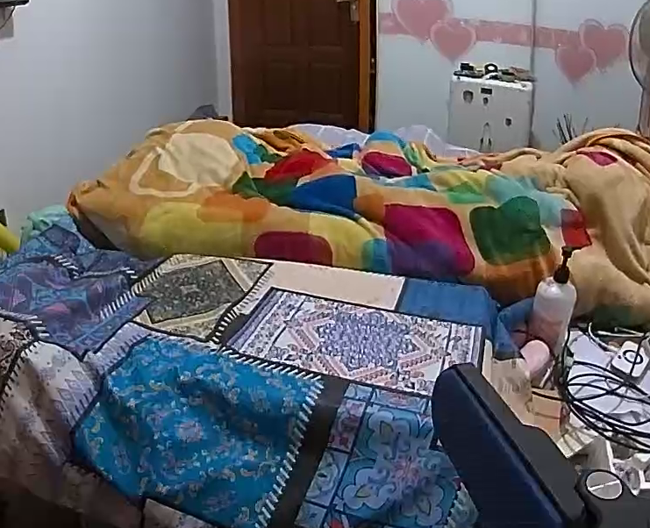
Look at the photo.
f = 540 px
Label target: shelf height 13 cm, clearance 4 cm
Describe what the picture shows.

Colourful patterned covers lie spread out in a lived-in room, with a pump bottle and a tangle of black cables off to the right.

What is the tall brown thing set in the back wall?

A wooden door

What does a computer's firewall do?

Blocks unwanted network traffic

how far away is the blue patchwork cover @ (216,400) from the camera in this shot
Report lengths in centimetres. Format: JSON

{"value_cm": 61.8}

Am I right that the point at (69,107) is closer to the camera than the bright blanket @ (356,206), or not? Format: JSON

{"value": false}

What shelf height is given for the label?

13 cm

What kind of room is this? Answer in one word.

Bedroom

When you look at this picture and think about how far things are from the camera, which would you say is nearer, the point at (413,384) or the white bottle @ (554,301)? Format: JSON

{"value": "point at (413,384)"}

